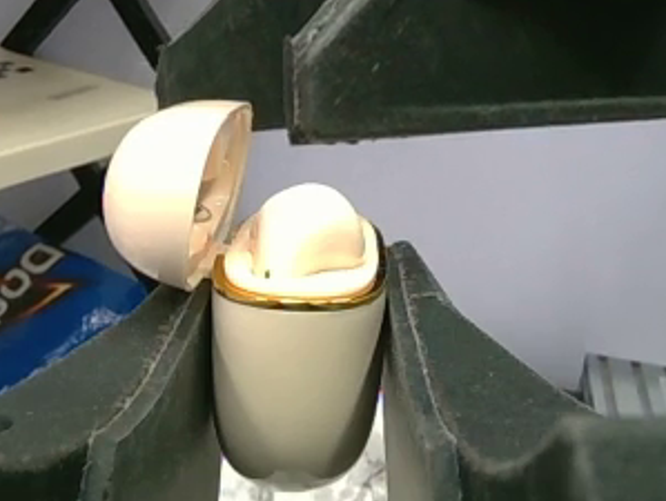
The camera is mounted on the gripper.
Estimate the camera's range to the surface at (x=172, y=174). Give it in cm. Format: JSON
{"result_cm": 10.7}
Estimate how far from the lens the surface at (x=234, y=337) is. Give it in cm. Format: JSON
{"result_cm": 10.2}
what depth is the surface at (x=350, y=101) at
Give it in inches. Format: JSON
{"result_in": 4.9}
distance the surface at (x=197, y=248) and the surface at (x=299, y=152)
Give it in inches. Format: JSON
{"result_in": 25.7}
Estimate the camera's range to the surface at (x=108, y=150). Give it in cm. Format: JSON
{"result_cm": 57.5}
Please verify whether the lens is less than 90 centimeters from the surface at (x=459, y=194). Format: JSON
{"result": true}
